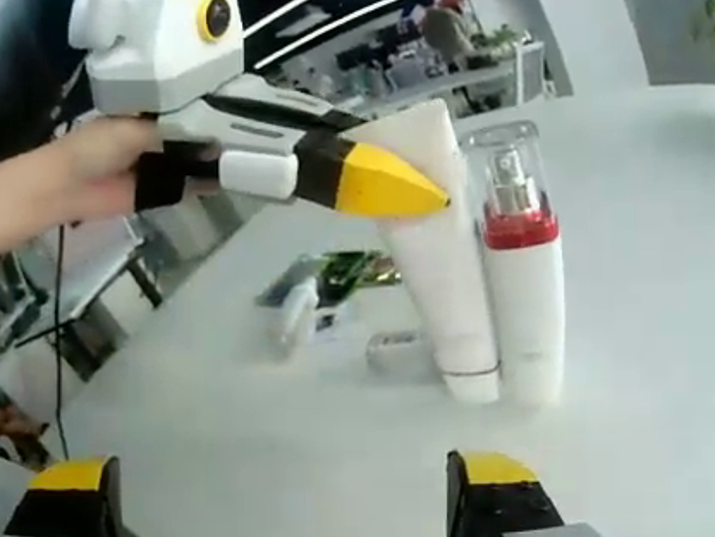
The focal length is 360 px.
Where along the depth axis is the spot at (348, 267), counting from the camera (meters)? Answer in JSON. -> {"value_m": 0.476}
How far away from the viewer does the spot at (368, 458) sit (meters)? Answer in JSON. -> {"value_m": 0.223}
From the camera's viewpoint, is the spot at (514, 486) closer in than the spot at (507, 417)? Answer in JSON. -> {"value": true}
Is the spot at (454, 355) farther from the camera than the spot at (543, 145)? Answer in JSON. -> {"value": false}
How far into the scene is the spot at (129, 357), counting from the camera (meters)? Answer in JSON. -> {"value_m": 0.523}
